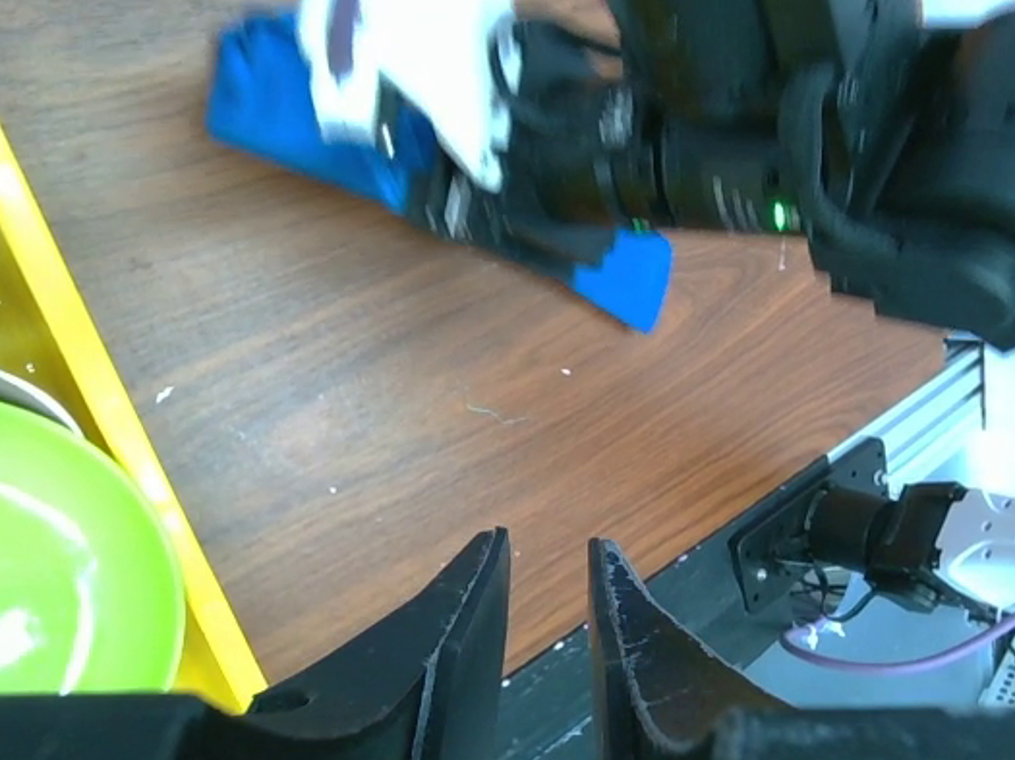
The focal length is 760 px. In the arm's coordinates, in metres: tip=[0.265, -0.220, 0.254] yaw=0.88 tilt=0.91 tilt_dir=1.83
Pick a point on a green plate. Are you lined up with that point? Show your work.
Green plate: pixel (70, 590)
Spot straight below the gripper: (240, 410)
Gap right in the picture ≈ -0.072 m
Gap up in the picture ≈ -0.048 m
Picture right, in the arm's axes = (cos(yaw), sin(yaw)) = (cos(0.88), sin(0.88)) = (0.637, 0.771)
Picture up, in the arm's axes = (-sin(yaw), cos(yaw)) = (-0.771, 0.637)
Move = gap right × picture right + gap up × picture up = -0.072 × (0.637, 0.771) + (-0.048) × (-0.771, 0.637) = (-0.009, -0.086) m
Goal = tip + move = (0.265, -0.220) + (-0.009, -0.086) = (0.256, -0.306) m
Distance to move = √((-0.009)² + (-0.086)²) = 0.086 m
Lined up (within 0.02 m)? 0.086 ≥ 0.02, so no
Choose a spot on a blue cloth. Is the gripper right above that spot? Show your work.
Blue cloth: pixel (260, 111)
Spot straight below the gripper: (240, 410)
Gap right in the picture ≈ 0.005 m
Gap up in the picture ≈ 0.124 m
Picture right, in the arm's axes = (cos(yaw), sin(yaw)) = (cos(0.88), sin(0.88)) = (0.637, 0.771)
Picture up, in the arm's axes = (-sin(yaw), cos(yaw)) = (-0.771, 0.637)
Move = gap right × picture right + gap up × picture up = 0.005 × (0.637, 0.771) + 0.124 × (-0.771, 0.637) = (-0.092, 0.083) m
Goal = tip + move = (0.265, -0.220) + (-0.092, 0.083) = (0.173, -0.137) m
Distance to move = √((-0.092)² + 0.083²) = 0.124 m
Lined up (within 0.02 m)? 0.124 ≥ 0.02, so no
